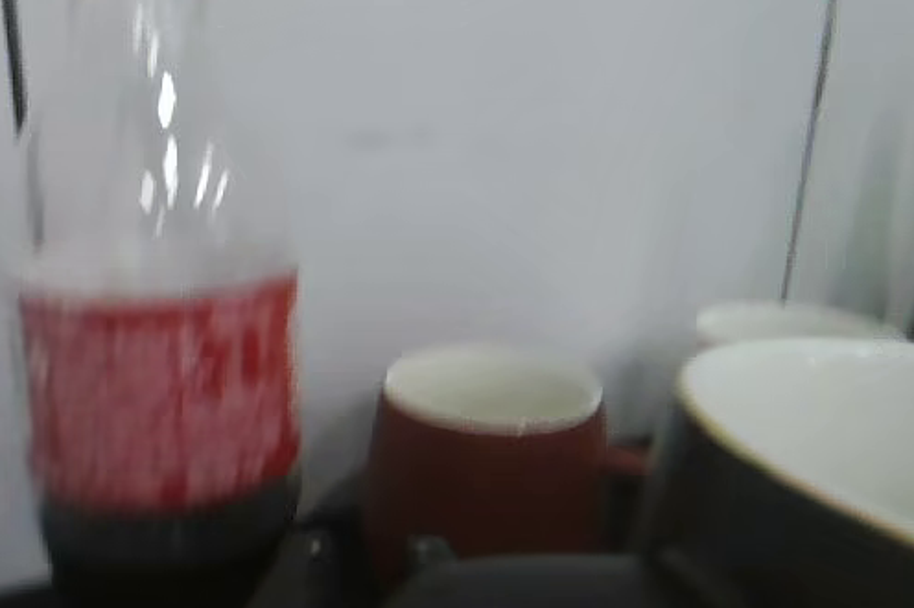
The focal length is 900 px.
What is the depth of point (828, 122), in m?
0.486
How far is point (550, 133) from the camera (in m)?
0.399
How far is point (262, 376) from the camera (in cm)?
17.6
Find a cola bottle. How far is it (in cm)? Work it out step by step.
Position in the image: (155, 268)
Endpoints: (20, 326), (295, 320)
Size in the image = √((295 − 20)² + (326 − 320)²) = 275 px
True size ≈ 5.3 cm
Depth = focal length × true size / size in the image = 900 × 5.3 / 275 = 17.3 cm
